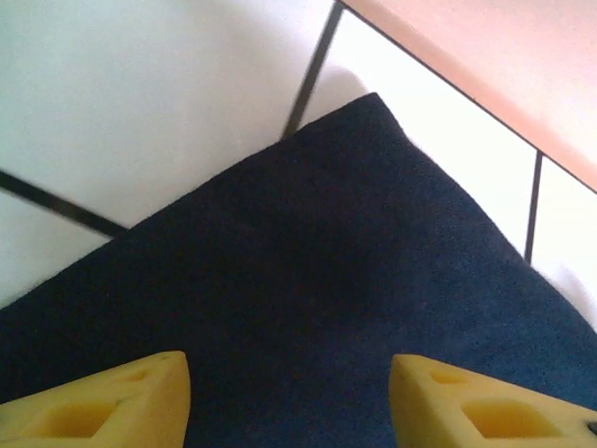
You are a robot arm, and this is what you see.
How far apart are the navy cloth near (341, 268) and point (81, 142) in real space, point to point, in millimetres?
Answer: They're about 71 millimetres apart.
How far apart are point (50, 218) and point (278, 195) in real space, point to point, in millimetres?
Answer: They're about 53 millimetres apart.
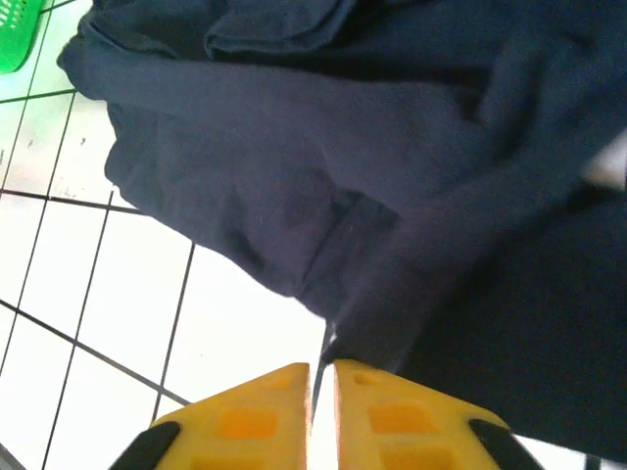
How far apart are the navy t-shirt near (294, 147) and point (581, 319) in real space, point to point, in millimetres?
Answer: They're about 129 millimetres apart.
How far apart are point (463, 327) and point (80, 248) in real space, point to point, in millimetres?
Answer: They're about 282 millimetres apart.
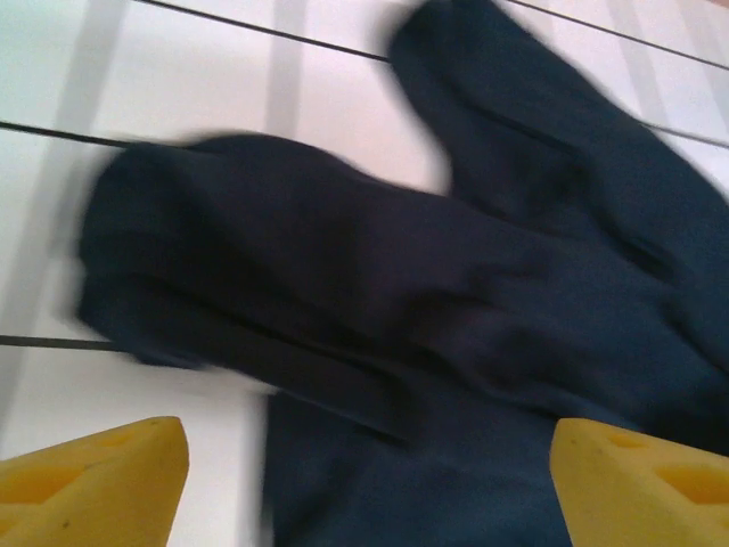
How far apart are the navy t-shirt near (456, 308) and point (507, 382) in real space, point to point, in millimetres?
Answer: They're about 45 millimetres apart.
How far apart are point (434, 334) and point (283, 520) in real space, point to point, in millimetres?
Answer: They're about 106 millimetres apart.
